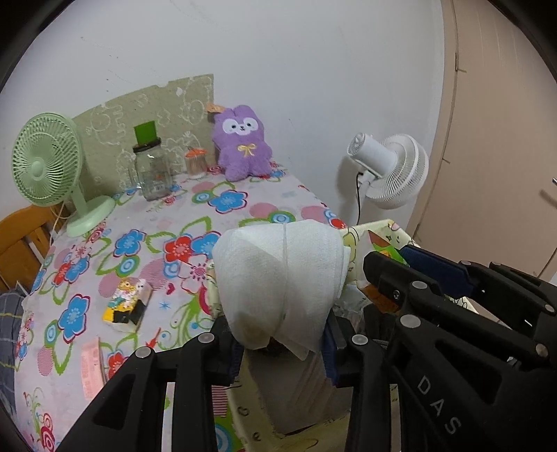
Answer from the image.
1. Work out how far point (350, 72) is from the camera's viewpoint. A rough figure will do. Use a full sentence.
In this image, the depth of point (350, 72) is roughly 0.53 m.
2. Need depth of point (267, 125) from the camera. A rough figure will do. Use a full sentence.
Measured from the camera, point (267, 125) is 0.58 m away.
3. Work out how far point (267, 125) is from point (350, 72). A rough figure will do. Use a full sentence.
A string stretched from point (267, 125) to point (350, 72) would measure 0.36 m.
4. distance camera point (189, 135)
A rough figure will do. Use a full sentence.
Point (189, 135) sits 0.51 m from the camera.
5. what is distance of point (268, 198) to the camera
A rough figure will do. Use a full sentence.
The photo places point (268, 198) at a depth of 0.43 m.
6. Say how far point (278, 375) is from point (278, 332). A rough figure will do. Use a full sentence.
A straight line from point (278, 375) to point (278, 332) would be 0.13 m long.
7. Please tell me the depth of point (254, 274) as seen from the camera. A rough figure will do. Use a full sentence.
The distance from the camera to point (254, 274) is 0.09 m.
